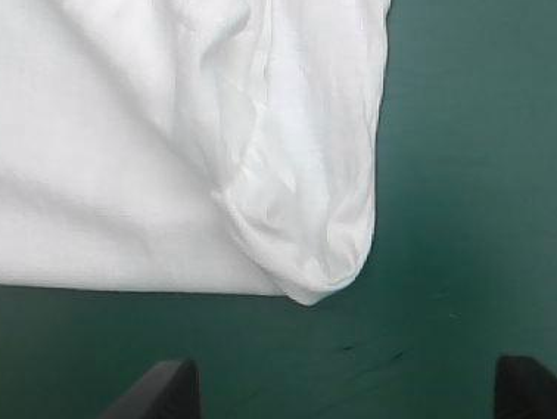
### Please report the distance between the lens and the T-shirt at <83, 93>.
roughly 292 mm

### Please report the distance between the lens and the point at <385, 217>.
roughly 276 mm

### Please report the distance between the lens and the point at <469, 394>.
roughly 271 mm

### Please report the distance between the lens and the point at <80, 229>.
roughly 292 mm

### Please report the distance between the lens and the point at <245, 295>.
roughly 286 mm

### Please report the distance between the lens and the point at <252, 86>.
roughly 278 mm

